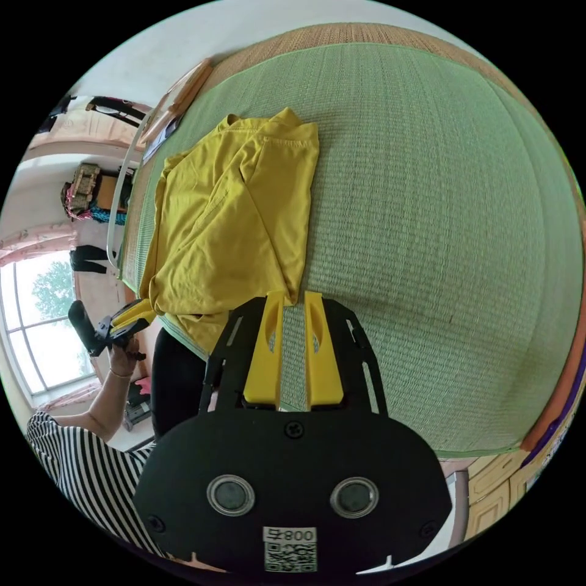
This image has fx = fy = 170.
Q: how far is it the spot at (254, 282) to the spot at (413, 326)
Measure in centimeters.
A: 19.0 cm.
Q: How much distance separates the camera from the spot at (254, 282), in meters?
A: 0.215 m.
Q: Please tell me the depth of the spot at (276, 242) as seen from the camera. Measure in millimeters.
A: 195 mm.
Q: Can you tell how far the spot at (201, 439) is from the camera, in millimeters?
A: 38 mm.
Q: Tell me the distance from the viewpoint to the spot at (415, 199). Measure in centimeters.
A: 13.0 cm.
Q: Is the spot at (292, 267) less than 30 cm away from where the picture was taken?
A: Yes.
